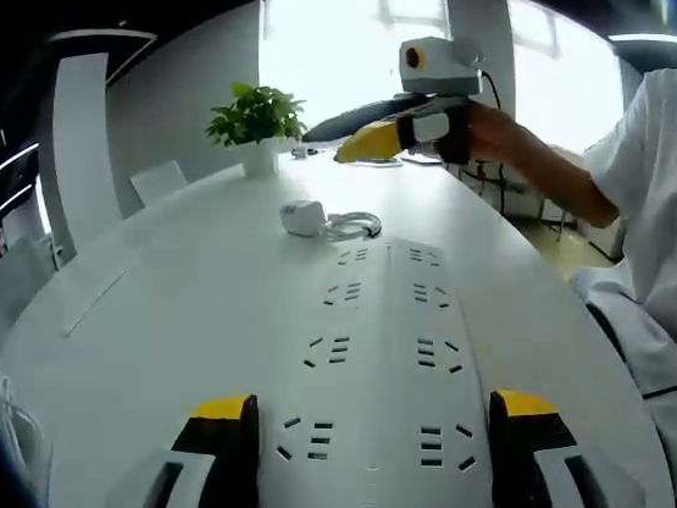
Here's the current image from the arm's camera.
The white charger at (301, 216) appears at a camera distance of 29.6 centimetres.
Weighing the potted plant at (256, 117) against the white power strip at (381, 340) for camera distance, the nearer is the white power strip.
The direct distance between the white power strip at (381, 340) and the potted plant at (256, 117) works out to 86.2 centimetres.
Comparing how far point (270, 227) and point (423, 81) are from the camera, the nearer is point (423, 81).
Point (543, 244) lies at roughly 165.1 centimetres from the camera.
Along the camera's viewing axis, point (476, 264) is 21.9 centimetres out.
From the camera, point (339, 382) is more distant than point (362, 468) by 3.5 centimetres.
